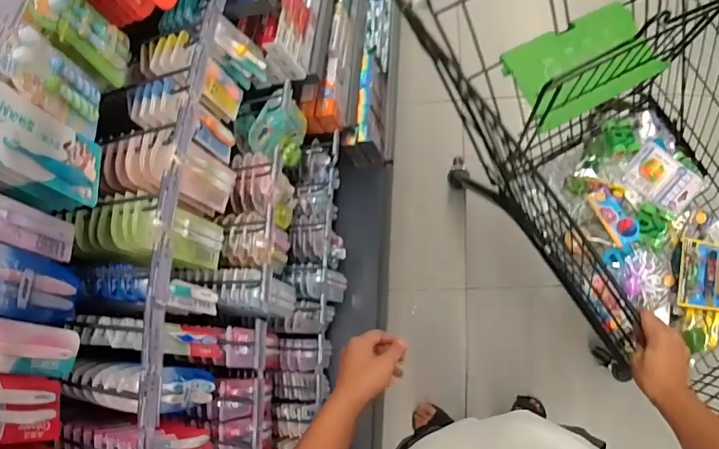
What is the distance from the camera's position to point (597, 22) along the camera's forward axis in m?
0.77

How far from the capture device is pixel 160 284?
555mm

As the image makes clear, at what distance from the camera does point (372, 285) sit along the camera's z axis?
136.2cm

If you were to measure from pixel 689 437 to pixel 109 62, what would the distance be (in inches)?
31.78

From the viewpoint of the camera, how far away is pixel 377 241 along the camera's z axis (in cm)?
141.4

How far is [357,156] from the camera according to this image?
1433mm

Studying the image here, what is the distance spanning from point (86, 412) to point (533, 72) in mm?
1154

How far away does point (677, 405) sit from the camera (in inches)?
17.84

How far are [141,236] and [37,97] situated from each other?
239 millimetres

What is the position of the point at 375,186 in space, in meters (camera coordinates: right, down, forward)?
(0.046, -0.106, 1.428)

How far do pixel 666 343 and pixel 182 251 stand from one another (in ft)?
2.25

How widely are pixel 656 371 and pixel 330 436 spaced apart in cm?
38.0

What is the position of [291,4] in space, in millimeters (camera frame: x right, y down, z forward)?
(-141, -434, 931)

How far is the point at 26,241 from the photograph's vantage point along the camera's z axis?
47.3 centimetres

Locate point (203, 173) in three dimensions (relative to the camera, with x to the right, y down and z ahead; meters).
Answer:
(-0.244, -0.079, 0.760)

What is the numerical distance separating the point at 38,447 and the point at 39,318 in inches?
6.34

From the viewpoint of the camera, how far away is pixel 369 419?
1237 millimetres

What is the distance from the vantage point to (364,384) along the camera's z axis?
558mm
